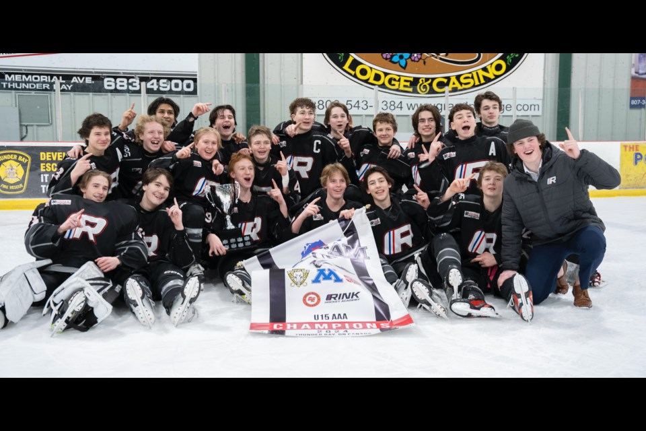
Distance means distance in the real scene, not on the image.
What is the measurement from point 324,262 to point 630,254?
279 cm

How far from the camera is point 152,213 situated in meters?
3.00

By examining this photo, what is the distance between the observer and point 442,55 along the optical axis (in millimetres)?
10695

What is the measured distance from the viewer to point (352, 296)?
2.47 meters

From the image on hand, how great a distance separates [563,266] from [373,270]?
1219 millimetres

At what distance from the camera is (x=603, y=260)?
3854mm

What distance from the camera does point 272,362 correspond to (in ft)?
6.54

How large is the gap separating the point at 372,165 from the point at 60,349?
7.96 feet

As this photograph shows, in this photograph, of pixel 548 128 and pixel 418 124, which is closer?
pixel 418 124

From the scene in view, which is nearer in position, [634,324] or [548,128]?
[634,324]

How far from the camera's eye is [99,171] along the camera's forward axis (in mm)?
2822

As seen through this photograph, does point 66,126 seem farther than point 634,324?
Yes

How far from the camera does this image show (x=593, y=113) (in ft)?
32.9

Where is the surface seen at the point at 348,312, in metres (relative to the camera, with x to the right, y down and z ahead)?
(0.12, 0.45, 2.43)

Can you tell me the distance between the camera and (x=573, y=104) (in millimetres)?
10234

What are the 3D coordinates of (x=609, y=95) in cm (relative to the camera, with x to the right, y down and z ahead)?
(515, -216, 939)

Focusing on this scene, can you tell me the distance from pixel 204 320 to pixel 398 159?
1.96 meters

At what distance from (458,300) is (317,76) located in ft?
27.8

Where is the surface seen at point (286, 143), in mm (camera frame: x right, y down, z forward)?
(-275, -543, 3918)

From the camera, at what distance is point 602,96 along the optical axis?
9.35 metres

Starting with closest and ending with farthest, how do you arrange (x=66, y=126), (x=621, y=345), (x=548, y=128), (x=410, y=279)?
(x=621, y=345) → (x=410, y=279) → (x=66, y=126) → (x=548, y=128)

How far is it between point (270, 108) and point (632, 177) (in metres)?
6.05

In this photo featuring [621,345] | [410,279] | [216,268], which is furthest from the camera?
[216,268]
